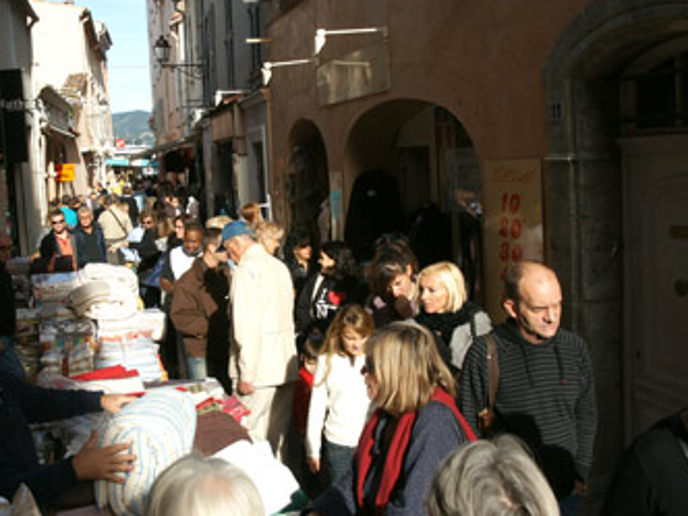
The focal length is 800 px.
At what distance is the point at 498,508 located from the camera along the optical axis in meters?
1.98

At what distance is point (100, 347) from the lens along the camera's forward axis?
562 centimetres

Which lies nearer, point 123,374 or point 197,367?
point 123,374

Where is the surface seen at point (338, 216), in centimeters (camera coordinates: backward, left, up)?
(-1017, 8, 52)

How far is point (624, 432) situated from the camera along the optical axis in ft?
19.0

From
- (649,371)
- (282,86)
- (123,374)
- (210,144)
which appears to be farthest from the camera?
(210,144)

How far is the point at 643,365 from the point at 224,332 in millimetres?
3252

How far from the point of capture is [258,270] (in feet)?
18.3

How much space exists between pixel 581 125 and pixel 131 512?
3998mm

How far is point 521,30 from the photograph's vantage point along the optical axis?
19.4 feet

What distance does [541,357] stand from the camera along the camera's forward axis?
3629 millimetres

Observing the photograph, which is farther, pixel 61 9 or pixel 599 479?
pixel 61 9

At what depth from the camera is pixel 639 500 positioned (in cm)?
257

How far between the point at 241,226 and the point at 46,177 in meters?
19.3

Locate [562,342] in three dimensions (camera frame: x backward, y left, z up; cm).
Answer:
(-368, -94, -37)

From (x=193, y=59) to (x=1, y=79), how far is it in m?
15.0

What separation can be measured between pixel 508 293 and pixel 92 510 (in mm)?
2010

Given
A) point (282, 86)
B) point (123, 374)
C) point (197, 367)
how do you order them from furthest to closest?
point (282, 86) > point (197, 367) > point (123, 374)

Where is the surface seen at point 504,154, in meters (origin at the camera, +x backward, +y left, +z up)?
(-6.28, -1.20, 0.79)

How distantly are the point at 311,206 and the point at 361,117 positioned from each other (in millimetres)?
3648

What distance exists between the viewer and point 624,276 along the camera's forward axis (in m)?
5.70

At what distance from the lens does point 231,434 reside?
365cm

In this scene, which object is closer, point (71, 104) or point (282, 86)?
point (282, 86)
